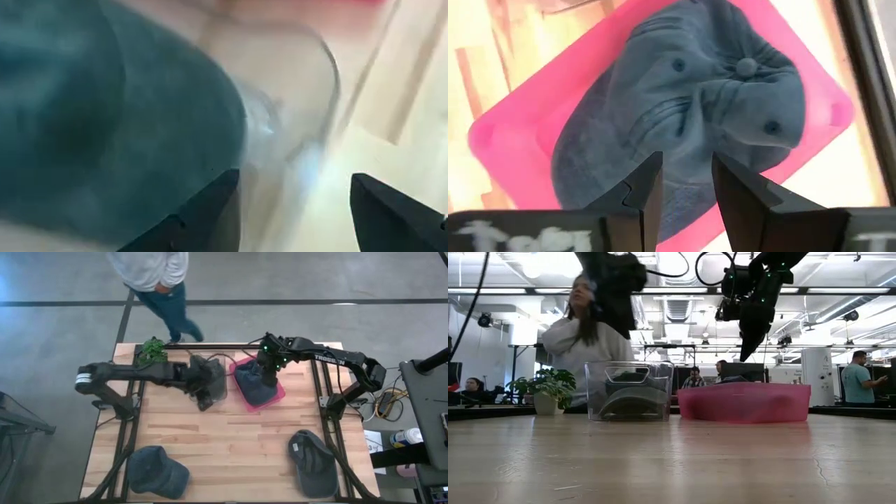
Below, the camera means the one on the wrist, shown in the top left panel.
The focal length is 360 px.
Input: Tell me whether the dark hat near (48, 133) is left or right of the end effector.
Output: left
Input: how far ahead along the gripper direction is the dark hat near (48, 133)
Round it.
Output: approximately 0.05 m
